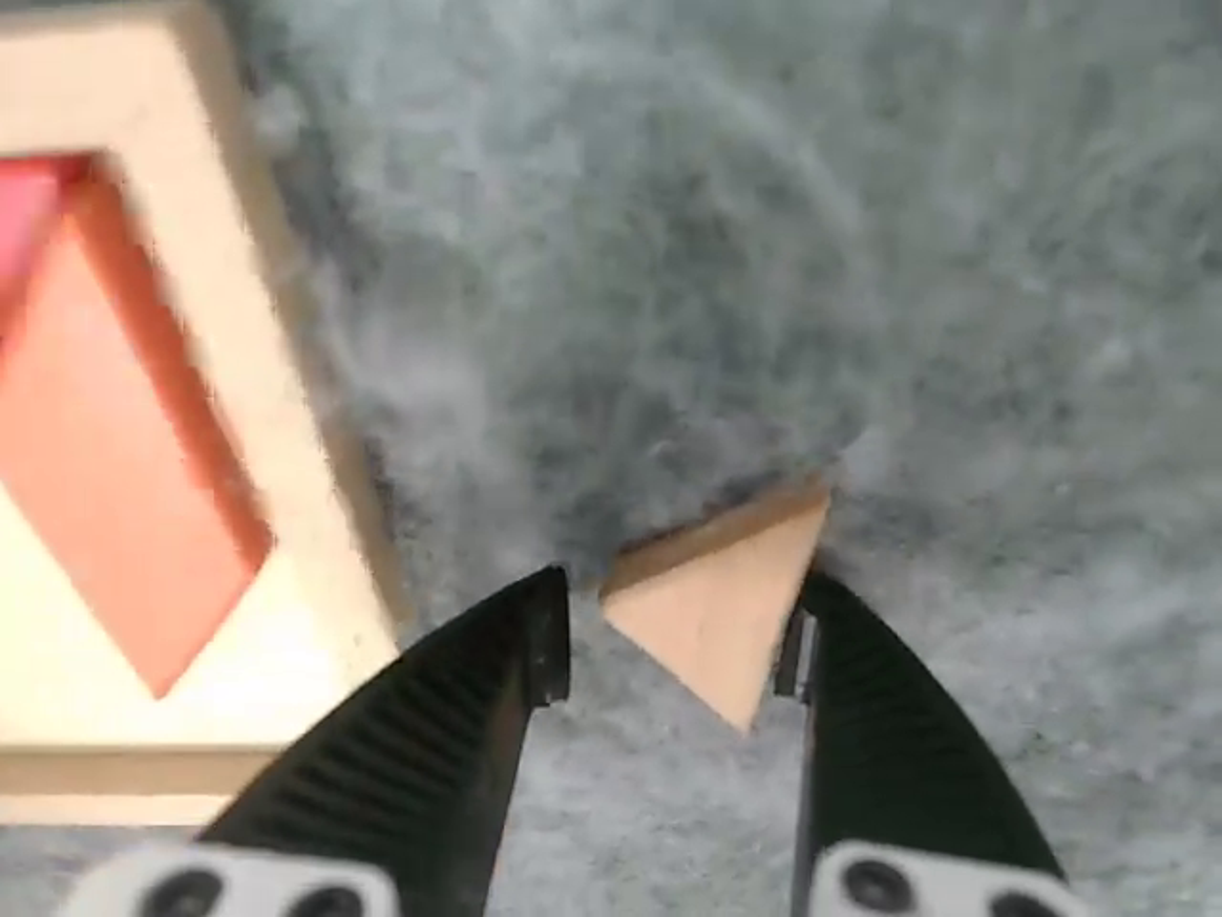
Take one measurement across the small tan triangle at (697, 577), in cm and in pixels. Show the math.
True span ≈ 2.2 cm
Endpoints: (626, 552), (789, 611)
Span in pixels = √((789 - 626)² + (611 - 552)²) = 173 px
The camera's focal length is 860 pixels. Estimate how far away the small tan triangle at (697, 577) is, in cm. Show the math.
Depth = focal length · true span / span in pixels = 860 · 2.2 / 173 = 10.9 cm
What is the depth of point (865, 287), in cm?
9.0
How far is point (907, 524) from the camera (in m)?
0.110
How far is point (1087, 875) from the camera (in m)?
0.164
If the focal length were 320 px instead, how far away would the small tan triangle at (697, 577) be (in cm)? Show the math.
Depth = focal length · true span / span in pixels = 320 · 2.2 / 173 = 4.1 cm
